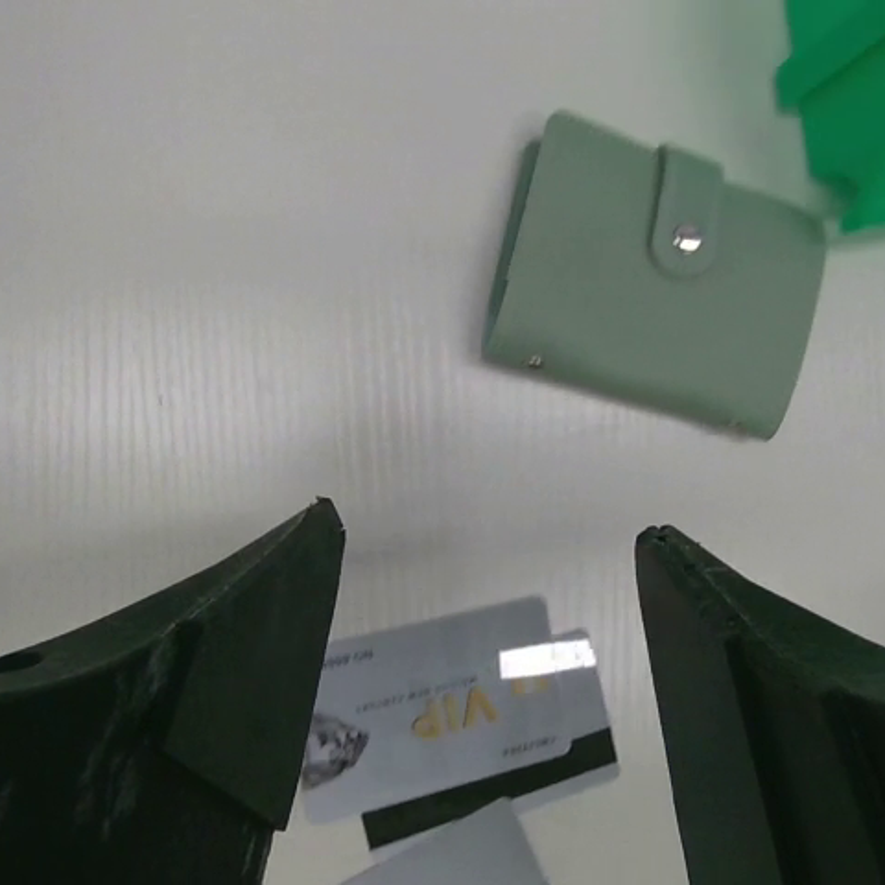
Starting from the centre of the picture, which direction leads away from the card holder at (655, 284), right or left?
=> left
Want the bright green bin at (873, 72) closer to the image centre? Push it from which side, left or right?
=> right
